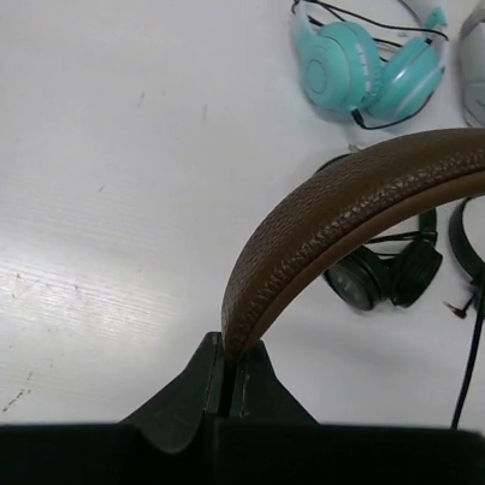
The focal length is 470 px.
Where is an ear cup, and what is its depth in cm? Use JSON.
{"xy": [412, 75], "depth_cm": 46.7}
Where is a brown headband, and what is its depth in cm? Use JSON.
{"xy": [388, 183], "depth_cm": 10.4}
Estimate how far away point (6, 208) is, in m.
0.430
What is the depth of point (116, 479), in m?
0.041
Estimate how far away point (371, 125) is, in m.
0.516
